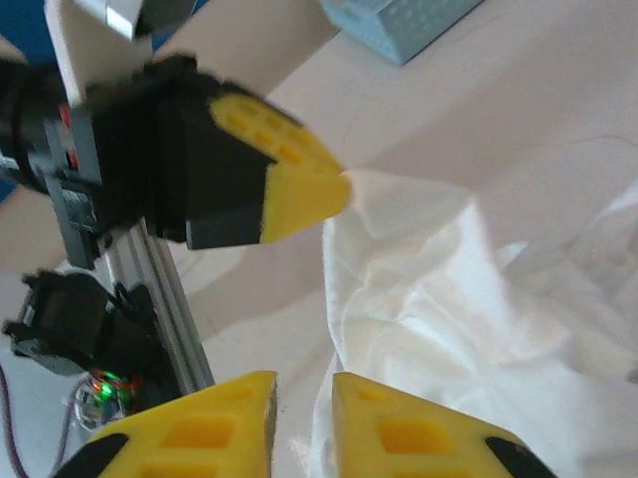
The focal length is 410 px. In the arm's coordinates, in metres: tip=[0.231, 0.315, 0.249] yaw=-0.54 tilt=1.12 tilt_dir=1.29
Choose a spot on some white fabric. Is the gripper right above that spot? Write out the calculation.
White fabric: pixel (517, 337)
Where the gripper would land: (472, 472)
Gap right in the picture ≈ 0.047 m
Gap up in the picture ≈ 0.033 m
Picture right, in the arm's axes = (cos(yaw), sin(yaw)) = (cos(-0.54), sin(-0.54)) = (0.858, -0.514)
Picture up, in the arm's axes = (-sin(yaw), cos(yaw)) = (0.514, 0.858)
Move = gap right · picture right + gap up · picture up = 0.047 · (0.858, -0.514) + 0.033 · (0.514, 0.858) = (0.057, 0.004) m
Target = tip + move = (0.231, 0.315) + (0.057, 0.004) = (0.288, 0.319) m
Length of the move = √(0.057² + 0.004²) = 0.057 m
Lined up (within 0.02 m)? 0.057 ≥ 0.02, so no
